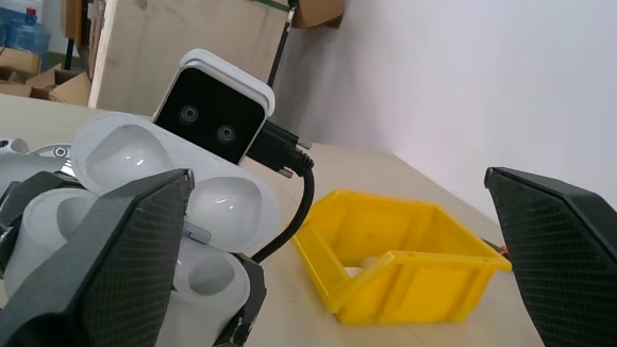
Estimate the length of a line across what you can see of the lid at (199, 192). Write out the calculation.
True span ≈ 5.8 cm
Edges: (77, 136), (277, 228)
Span in pixels = sqrt((277 - 77)^2 + (228 - 136)^2) = 220 px
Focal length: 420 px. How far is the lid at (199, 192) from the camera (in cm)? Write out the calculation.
Depth = focal length * true span / span in pixels = 420 * 5.8 / 220 = 11.1 cm
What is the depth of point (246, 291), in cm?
11.8
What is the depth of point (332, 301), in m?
0.38
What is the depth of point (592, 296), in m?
0.07
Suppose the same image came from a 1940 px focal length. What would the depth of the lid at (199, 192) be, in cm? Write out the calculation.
Depth = focal length * true span / span in pixels = 1940 * 5.8 / 220 = 51.1 cm
